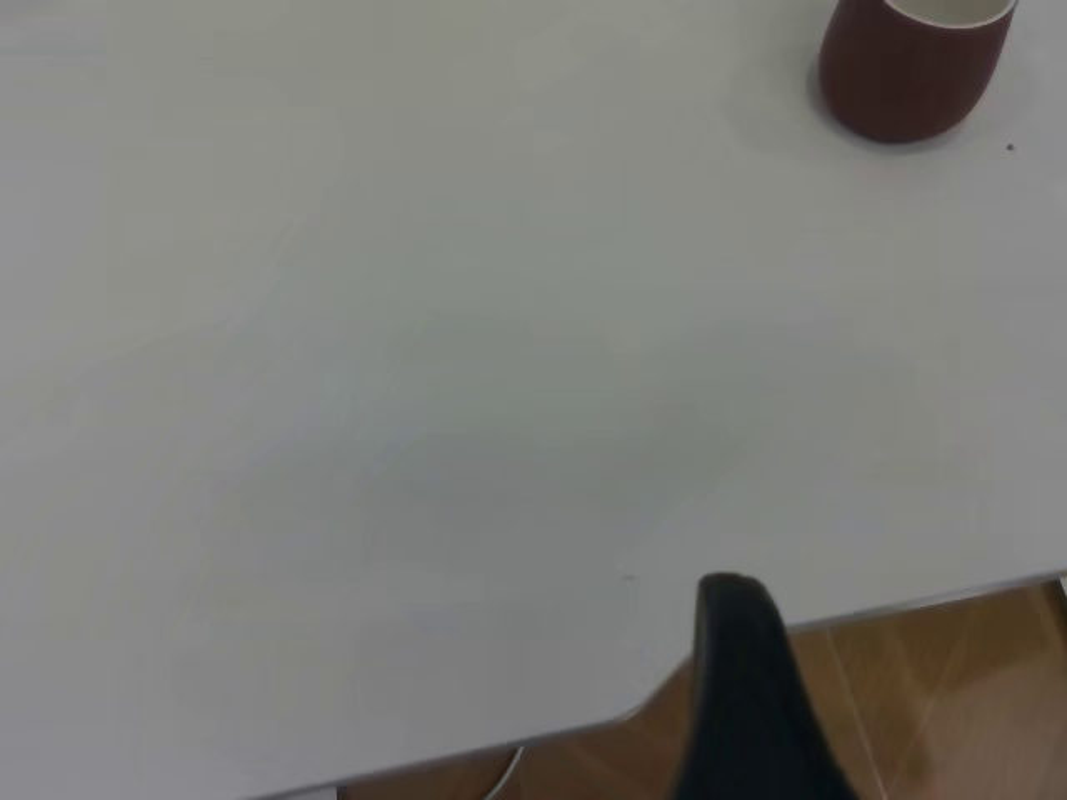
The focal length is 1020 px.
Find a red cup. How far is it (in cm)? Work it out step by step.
Pixel: (916, 65)
Edge pixels: (819, 72), (992, 72)
Apparent span = 992 − 819 = 173 px
True span ≈ 9.4 cm
Depth = focal length × true span / apparent span = 1020 × 9.4 / 173 = 55.4 cm
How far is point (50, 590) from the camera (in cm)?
48.3
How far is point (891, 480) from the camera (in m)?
0.509
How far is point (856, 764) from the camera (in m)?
1.286
